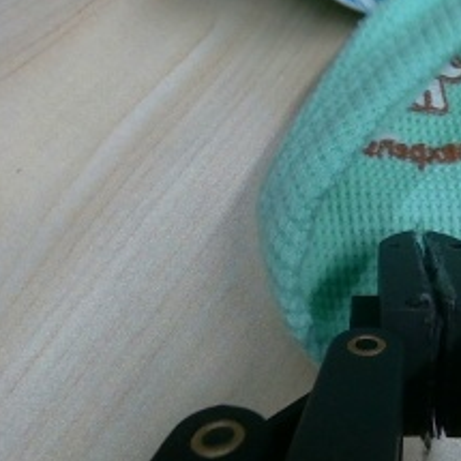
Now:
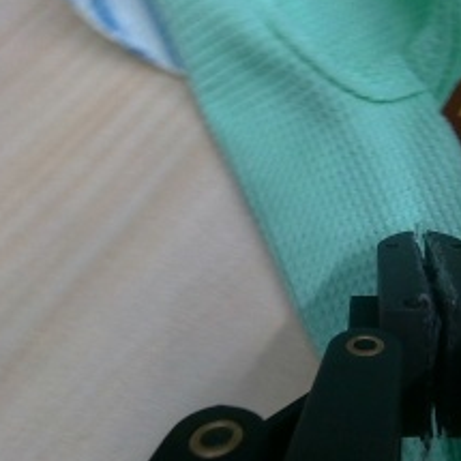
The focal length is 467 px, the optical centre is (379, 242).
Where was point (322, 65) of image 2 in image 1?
out of view
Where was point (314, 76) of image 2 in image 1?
out of view
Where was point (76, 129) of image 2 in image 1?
out of view
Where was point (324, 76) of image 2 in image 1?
out of view
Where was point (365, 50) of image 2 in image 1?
out of view
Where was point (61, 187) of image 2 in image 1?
out of view
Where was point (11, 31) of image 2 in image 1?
out of view
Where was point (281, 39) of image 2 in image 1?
out of view
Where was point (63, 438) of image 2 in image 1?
out of view
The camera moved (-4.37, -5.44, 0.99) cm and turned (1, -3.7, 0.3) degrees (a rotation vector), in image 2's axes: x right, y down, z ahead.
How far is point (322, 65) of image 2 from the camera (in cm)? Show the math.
Match in image 1: out of view, so can't triangulate
Estimated depth ≈ 10.7 cm
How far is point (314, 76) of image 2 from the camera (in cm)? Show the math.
Match in image 1: out of view, so can't triangulate
Estimated depth ≈ 10.6 cm
